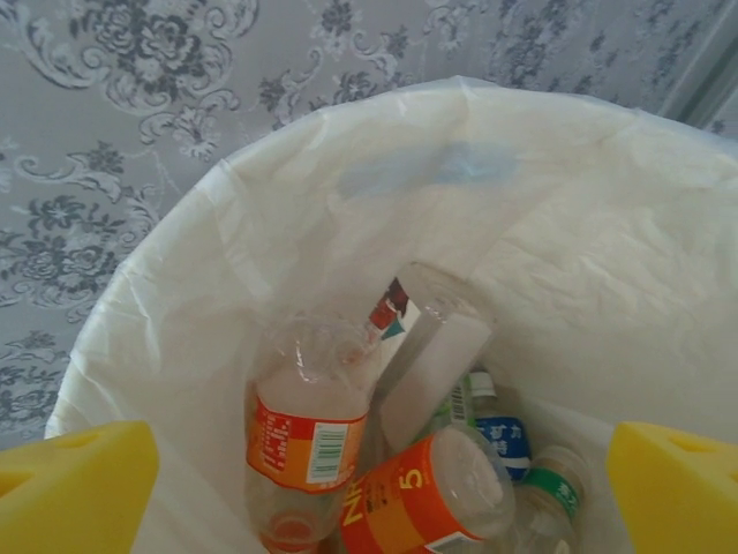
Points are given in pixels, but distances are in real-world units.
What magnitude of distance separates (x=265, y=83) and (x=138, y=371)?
106 millimetres

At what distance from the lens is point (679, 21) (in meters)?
0.30

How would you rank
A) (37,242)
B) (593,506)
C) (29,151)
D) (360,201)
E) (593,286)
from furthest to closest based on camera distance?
(593,506) > (593,286) > (360,201) > (37,242) > (29,151)

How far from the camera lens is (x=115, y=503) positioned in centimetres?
8.1

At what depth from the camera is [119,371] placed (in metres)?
0.14

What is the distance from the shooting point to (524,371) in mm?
332

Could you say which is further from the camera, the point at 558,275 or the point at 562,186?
the point at 558,275

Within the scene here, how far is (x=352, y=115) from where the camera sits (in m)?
0.18

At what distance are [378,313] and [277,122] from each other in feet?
0.42

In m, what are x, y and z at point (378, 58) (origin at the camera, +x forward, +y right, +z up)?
(0.179, 0.002, 0.087)

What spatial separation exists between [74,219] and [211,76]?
6.7 cm

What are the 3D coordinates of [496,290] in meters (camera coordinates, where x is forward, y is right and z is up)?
(0.295, 0.079, -0.008)

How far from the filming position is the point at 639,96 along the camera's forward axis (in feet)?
1.17

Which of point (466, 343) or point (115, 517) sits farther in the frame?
point (466, 343)

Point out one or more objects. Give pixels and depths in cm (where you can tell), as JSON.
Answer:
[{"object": "orange-labelled bottle", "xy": [301, 439]}, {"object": "white carton", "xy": [431, 359], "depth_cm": 26.2}, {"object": "bag-lined bin", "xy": [578, 232], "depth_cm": 23.3}]

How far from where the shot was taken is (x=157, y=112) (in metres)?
0.14

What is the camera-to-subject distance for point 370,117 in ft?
0.61

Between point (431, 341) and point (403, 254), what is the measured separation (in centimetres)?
5.3
